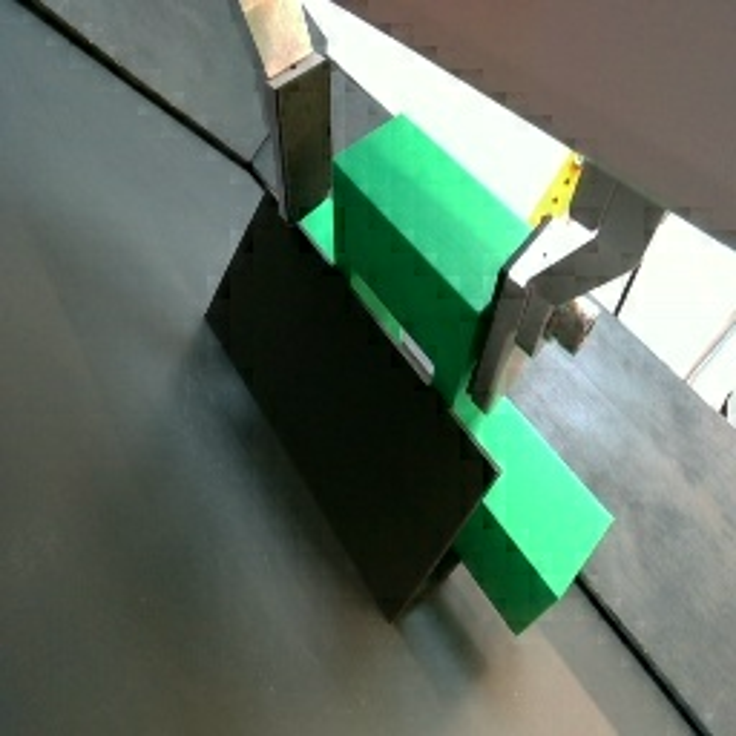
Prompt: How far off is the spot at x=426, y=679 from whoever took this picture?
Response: Approximately 132 millimetres

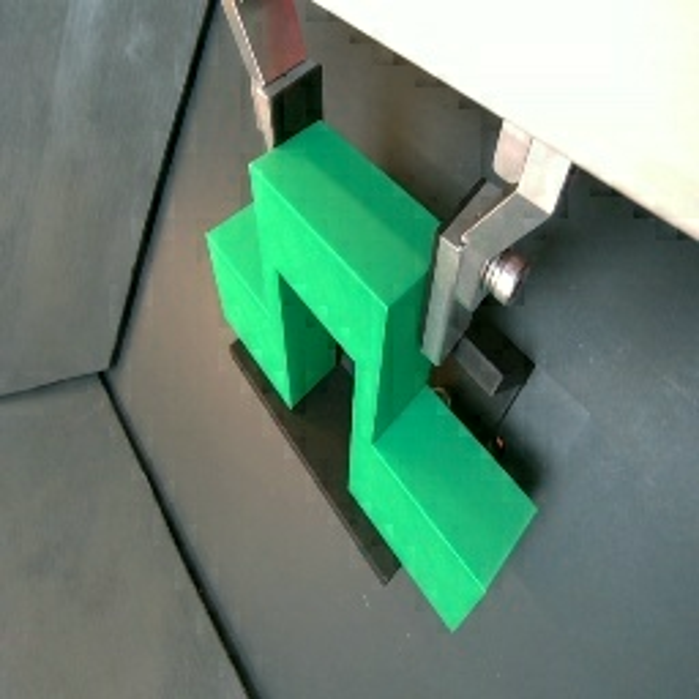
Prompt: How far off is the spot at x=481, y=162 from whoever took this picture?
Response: Approximately 186 millimetres

